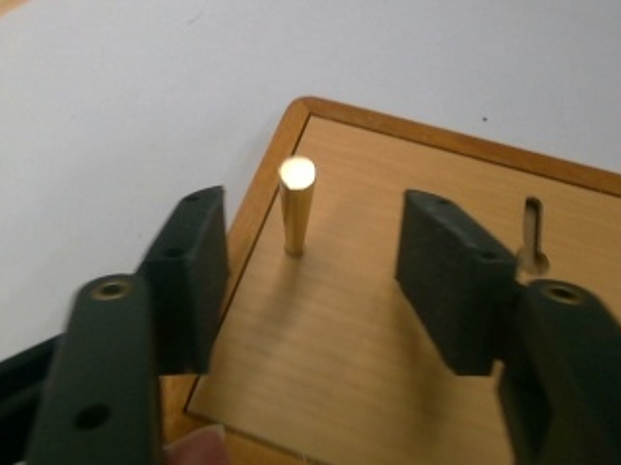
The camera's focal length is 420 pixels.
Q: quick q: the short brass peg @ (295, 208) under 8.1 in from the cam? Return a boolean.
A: True
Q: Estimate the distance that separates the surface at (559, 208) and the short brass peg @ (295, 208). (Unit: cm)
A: 11.1
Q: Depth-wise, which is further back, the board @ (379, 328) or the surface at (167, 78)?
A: surface at (167, 78)
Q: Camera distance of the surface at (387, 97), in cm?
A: 18.8
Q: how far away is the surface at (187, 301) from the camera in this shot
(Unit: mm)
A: 78
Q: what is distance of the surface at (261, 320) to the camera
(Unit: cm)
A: 12.0
